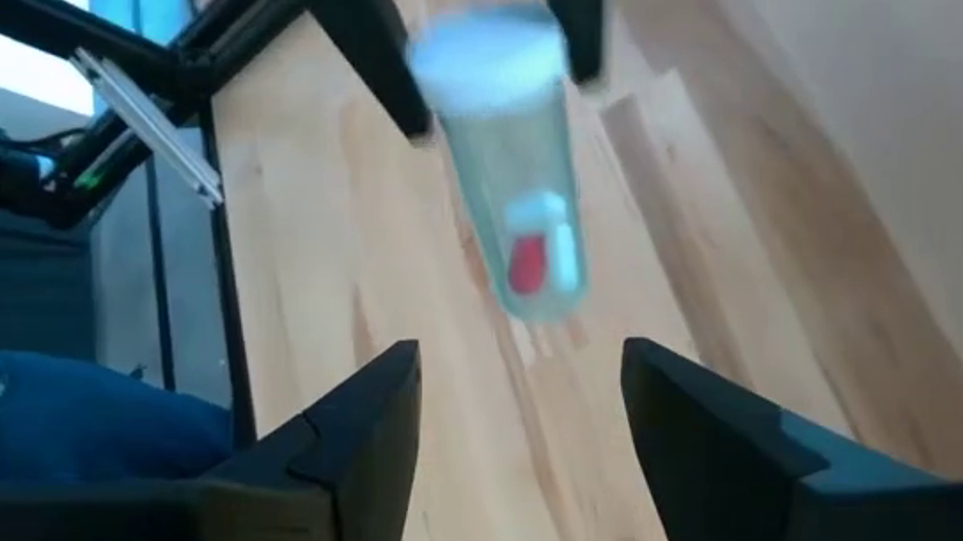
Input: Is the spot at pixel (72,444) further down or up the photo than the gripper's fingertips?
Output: down
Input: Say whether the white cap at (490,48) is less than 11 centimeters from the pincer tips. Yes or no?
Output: yes
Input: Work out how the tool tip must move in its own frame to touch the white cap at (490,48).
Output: 0.8 centimeters left, then 5.5 centimeters up, then 1.4 centimeters forward
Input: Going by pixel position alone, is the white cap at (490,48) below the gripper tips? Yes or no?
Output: no
